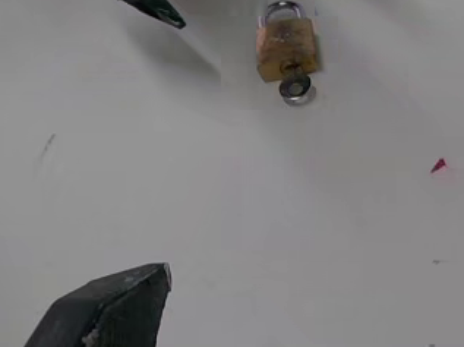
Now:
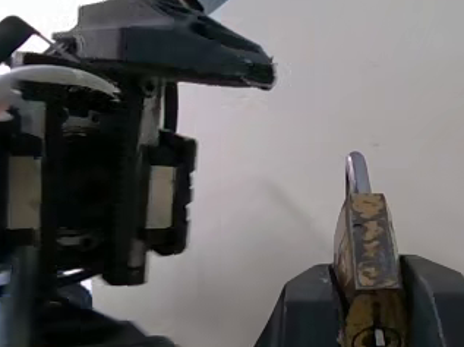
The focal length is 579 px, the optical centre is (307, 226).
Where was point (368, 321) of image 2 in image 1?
on the gripper
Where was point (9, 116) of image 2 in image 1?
out of view
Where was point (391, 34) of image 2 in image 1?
out of view
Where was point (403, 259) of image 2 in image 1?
on the gripper
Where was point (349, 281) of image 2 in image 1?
on the gripper
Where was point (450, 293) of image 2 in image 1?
on the gripper
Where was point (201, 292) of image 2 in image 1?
out of view
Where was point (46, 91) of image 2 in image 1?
out of view
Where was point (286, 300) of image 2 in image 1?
on the gripper
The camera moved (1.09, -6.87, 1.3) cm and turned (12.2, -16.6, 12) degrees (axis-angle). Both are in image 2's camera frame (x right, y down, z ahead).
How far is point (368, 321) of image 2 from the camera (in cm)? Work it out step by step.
Match in image 1: it moves with the camera, so can't triangulate
Depth by eye ≈ 8.9 cm
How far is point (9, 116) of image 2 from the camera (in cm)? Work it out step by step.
Match in image 1: out of view, so can't triangulate
Depth by eye ≈ 14.8 cm
